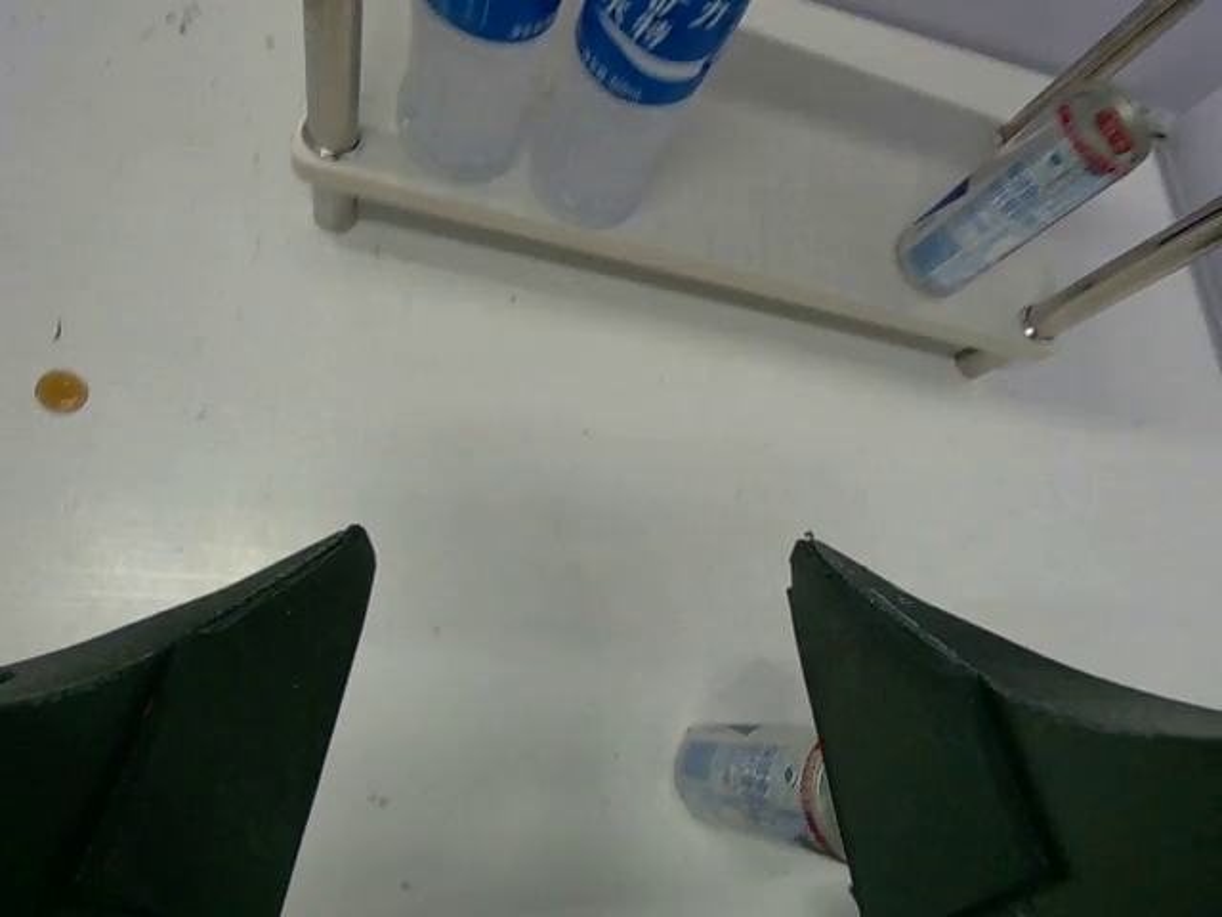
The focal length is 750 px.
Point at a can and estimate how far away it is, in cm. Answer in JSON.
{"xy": [1093, 138], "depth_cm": 36.8}
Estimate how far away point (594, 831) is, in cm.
38.4
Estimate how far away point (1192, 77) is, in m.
0.742
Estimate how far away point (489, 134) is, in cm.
37.3
